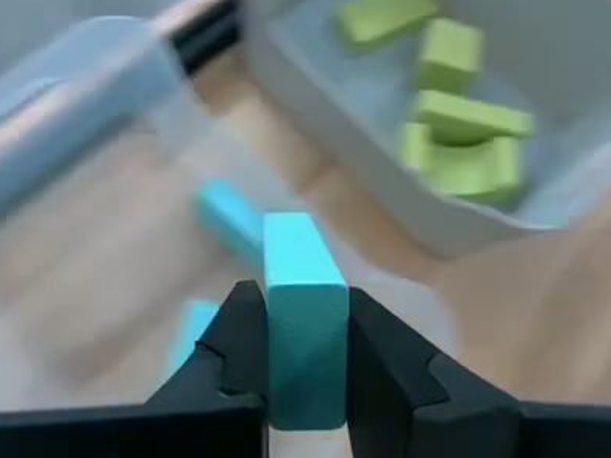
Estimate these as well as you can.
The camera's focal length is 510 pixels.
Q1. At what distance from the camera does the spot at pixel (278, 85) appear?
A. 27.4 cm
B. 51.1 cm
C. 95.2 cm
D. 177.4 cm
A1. A

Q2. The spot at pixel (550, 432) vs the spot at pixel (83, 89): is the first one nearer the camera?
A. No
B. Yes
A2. B

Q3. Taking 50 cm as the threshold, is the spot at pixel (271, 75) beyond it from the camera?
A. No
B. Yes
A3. A

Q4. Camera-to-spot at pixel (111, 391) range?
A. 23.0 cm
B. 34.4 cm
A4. A

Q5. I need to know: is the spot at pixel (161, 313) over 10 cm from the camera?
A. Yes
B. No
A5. A

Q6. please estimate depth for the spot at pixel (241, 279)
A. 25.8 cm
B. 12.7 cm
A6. A

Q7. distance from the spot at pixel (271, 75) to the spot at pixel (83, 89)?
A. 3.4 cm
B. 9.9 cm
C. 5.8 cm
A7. B

